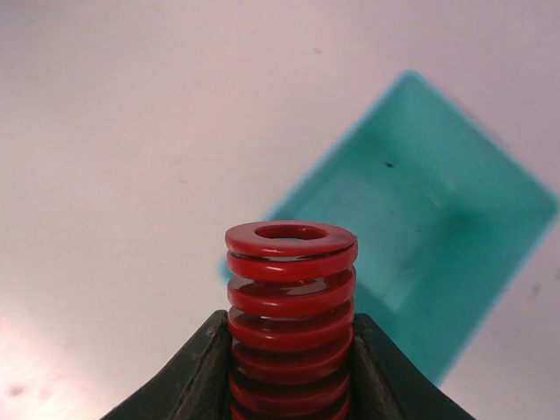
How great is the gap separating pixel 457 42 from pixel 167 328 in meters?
0.304

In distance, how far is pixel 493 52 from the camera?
0.280 metres

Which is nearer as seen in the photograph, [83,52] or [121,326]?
[121,326]

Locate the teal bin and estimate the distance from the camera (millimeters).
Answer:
(458,228), 241 millimeters

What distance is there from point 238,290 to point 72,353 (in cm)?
18.3

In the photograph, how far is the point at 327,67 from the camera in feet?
0.848

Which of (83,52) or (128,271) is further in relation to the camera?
(83,52)

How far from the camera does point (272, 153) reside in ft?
0.787

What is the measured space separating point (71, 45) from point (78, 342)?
0.196 m

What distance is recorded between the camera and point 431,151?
0.219 metres

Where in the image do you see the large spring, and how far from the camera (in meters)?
(290,286), 0.072 meters

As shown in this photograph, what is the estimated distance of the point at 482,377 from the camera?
22.7cm

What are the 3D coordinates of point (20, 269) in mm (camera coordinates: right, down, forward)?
(-156, 36, 207)

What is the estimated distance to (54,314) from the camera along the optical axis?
0.204m

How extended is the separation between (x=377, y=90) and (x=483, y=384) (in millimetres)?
217

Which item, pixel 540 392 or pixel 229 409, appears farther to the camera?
pixel 540 392

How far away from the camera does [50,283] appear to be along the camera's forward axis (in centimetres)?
20.7

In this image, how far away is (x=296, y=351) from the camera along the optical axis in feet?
0.224

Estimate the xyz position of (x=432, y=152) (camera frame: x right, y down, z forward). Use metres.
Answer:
(0.096, -0.036, 0.218)
